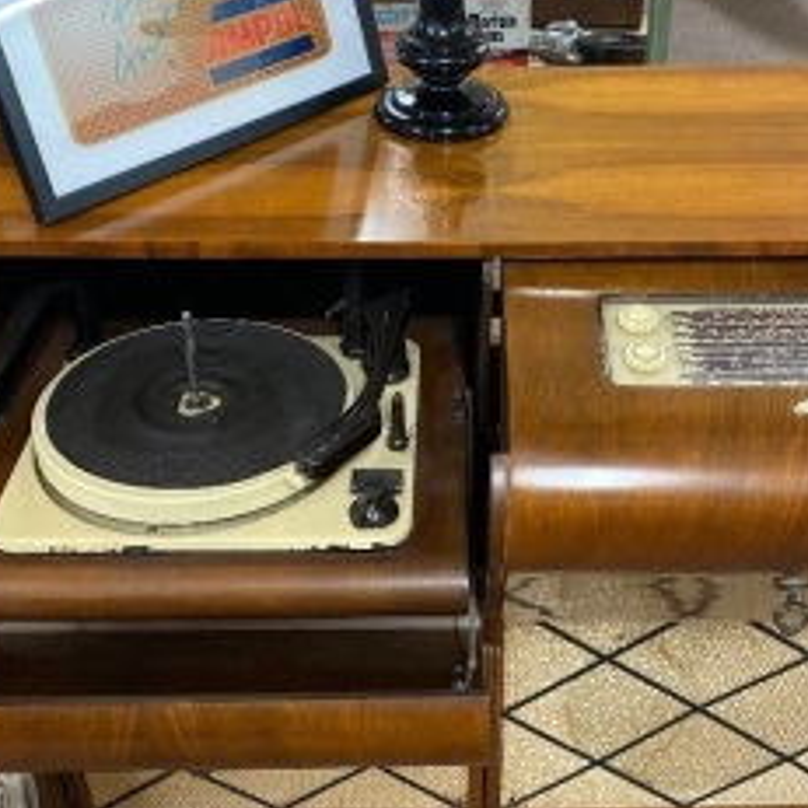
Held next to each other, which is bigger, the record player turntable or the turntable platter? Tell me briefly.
bigger is the record player turntable
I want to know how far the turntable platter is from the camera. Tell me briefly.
Maybe 1.57 m.
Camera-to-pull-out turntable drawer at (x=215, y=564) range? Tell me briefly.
It's roughly 1.49 m from the lens.
